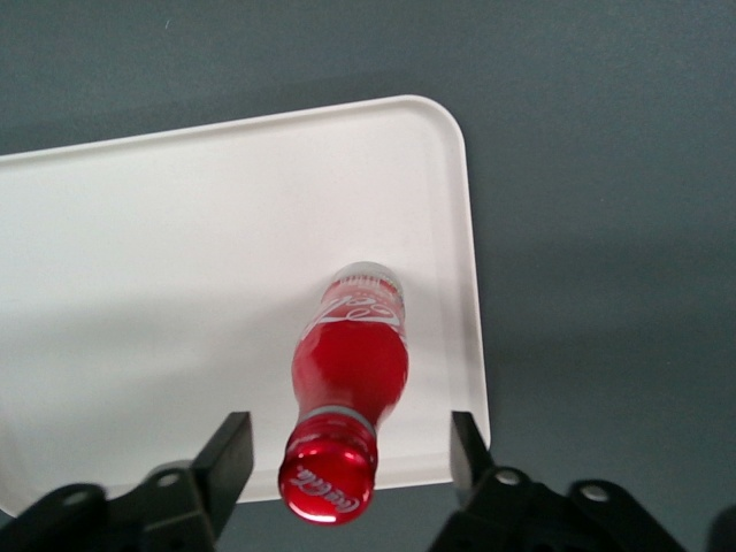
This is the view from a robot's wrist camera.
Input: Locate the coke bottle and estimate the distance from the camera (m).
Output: (347, 358), 0.17m
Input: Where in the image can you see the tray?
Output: (174, 265)
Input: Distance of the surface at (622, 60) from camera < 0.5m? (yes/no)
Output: Yes
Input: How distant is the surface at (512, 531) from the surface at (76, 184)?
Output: The distance is about 0.32m.
